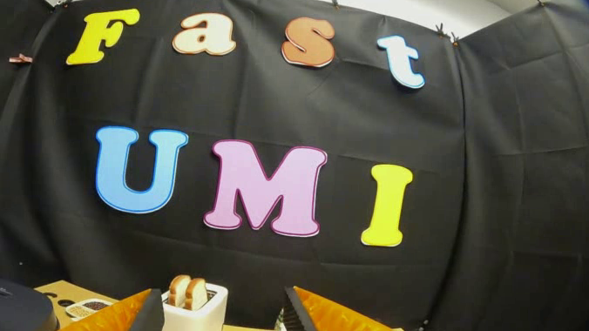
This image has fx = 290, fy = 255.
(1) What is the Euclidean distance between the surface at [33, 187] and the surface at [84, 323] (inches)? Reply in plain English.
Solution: The real-world distance between the surface at [33, 187] and the surface at [84, 323] is approximately 37.3 in.
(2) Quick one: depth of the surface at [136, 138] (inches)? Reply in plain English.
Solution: From the viewpoint of this photo, the surface at [136, 138] is 31.3 in away.
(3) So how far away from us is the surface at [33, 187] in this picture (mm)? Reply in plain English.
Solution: In camera coordinates, the surface at [33, 187] has a depth of 625 mm.
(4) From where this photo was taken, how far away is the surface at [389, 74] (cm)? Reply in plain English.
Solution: The distance from the camera to the surface at [389, 74] is 102.3 cm.
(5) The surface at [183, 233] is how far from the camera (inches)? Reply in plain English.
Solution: The camera sees the surface at [183, 233] at a depth of 30.9 in.
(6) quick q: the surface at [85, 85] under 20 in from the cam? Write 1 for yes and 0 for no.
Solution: 0
